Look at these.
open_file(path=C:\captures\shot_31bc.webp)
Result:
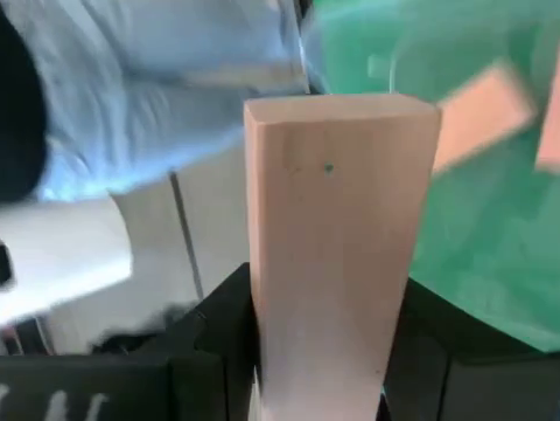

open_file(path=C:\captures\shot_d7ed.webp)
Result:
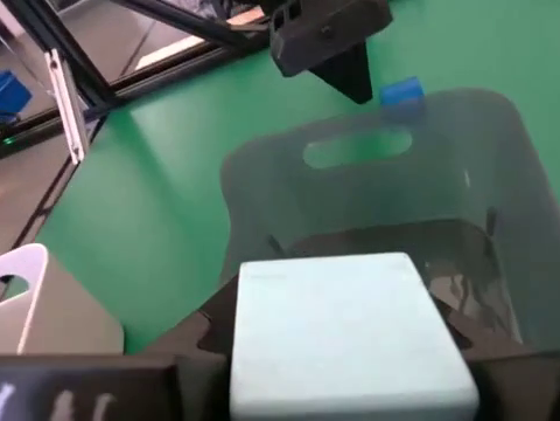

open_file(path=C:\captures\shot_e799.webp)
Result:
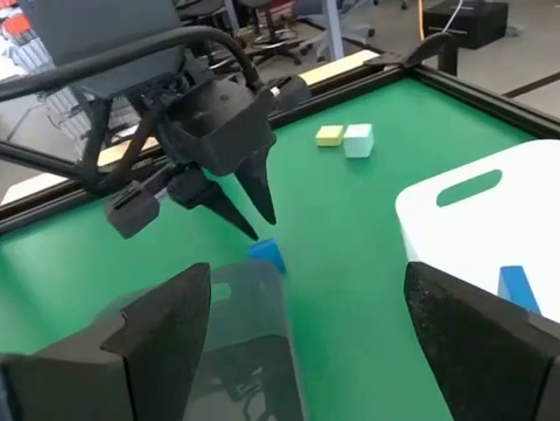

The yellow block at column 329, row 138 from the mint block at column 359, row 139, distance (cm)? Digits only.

5.4

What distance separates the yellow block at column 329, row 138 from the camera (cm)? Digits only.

49.5

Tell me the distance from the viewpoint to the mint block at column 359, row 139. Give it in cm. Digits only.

45.2

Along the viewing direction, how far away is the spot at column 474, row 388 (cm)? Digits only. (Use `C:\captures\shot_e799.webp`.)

7.7

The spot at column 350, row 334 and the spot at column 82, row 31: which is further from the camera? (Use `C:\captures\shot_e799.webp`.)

spot at column 350, row 334

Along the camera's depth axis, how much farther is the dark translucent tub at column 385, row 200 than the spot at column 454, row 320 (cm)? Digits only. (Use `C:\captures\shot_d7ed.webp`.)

14.4

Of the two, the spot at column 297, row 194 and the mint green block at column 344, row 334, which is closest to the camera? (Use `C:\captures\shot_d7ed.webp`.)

mint green block at column 344, row 334

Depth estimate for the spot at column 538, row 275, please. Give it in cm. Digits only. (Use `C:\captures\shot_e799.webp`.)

28.5

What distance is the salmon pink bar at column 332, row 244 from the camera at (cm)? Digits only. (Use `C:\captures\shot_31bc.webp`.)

7.0

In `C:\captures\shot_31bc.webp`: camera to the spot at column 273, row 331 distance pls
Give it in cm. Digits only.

7.8

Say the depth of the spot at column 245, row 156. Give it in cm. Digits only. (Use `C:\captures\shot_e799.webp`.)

23.5

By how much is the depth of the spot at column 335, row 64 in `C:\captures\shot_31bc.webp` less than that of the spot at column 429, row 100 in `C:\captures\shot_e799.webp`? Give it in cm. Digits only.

26.6

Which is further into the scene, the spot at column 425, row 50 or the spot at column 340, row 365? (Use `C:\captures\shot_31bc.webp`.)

spot at column 425, row 50

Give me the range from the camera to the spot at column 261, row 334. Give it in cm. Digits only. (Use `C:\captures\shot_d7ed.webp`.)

6.2

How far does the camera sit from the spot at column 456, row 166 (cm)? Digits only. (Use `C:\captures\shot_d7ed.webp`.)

18.6

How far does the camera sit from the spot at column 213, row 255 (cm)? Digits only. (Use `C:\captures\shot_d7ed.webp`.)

27.4

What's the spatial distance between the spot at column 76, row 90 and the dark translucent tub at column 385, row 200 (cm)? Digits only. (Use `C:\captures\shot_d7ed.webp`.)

47.8

